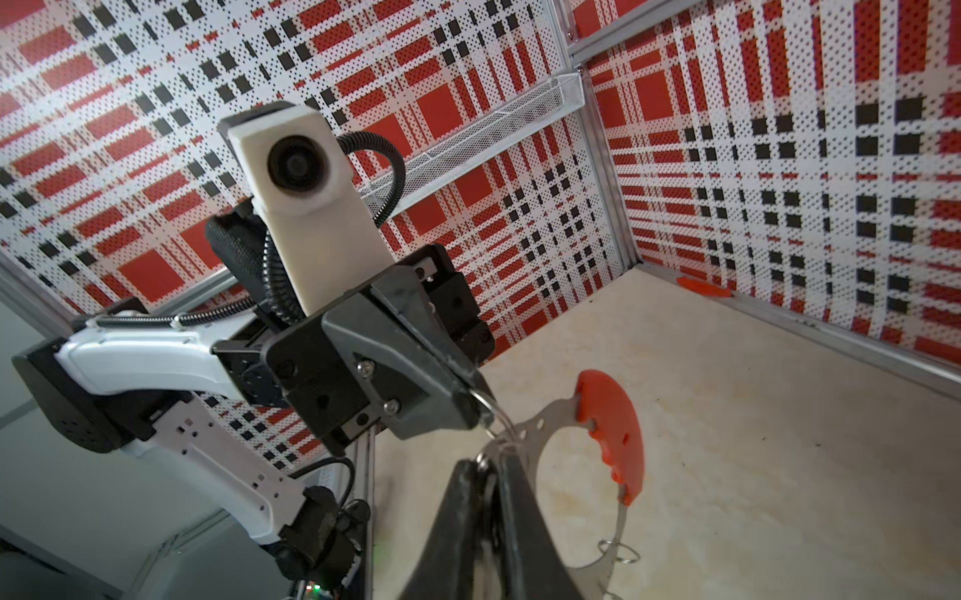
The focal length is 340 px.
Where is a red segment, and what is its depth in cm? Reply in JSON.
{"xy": [148, 271], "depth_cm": 60.1}
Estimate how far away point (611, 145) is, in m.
0.737
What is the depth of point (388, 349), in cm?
12.4
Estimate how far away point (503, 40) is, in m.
0.650
